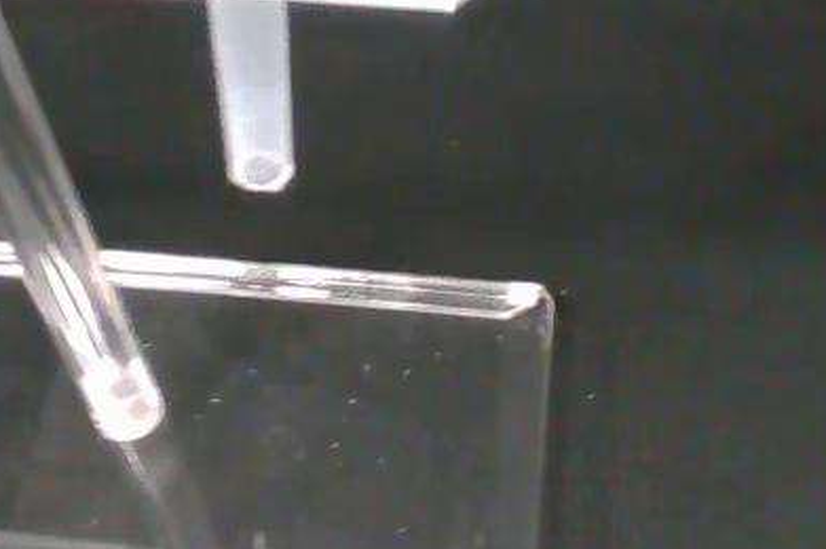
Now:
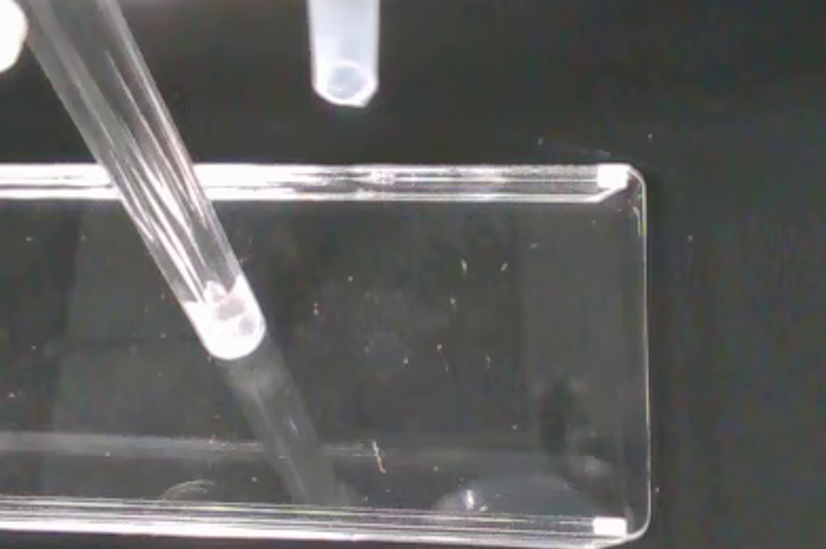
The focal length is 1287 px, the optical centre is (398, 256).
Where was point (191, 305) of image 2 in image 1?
[85, 379]
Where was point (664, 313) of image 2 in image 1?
[564, 431]
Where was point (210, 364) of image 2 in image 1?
[106, 446]
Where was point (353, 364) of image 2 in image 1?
[247, 458]
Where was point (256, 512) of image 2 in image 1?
out of view
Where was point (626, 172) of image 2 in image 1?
[537, 291]
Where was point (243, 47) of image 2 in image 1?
[179, 144]
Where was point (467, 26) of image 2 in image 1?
[400, 141]
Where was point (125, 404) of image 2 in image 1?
[10, 481]
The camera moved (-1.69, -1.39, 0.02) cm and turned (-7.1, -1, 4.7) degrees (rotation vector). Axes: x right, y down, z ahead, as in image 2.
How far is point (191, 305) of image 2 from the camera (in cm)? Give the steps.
Same point in image 1: (85, 379)
Lens distortion: small
Without the rotation = (85, 379) rotated by (7.1, 1, -4.7) degrees = (115, 243)
Parallax in x = 115 - 191 = -76 px
Pixels from centre = 115 - 398 = -283 px
Depth = (focal length · move right - pixels from centre · move ahead) / parallax = (1287 · (-1.69) - (-283) · 0.02) / (-76) = (-2175.03 - (-5.66)) / (-76) = -2169.37 / (-76) = 28.5 cm
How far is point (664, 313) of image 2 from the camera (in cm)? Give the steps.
Same point in image 1: (564, 431)
Lens distortion: small
Without the rotation = (564, 431) rotated by (7.1, 1, -4.7) degrees = (593, 256)
Parallax in x = 593 - 664 = -71 px
Pixels from centre = 593 - 398 = 195 px
Depth = (focal length · move right - pixels from centre · move ahead) / parallax = (1287 · (-1.69) - 195 · 0.02) / (-71) = (-2175.03 - 3.9) / (-71) = -2178.93 / (-71) = 30.7 cm
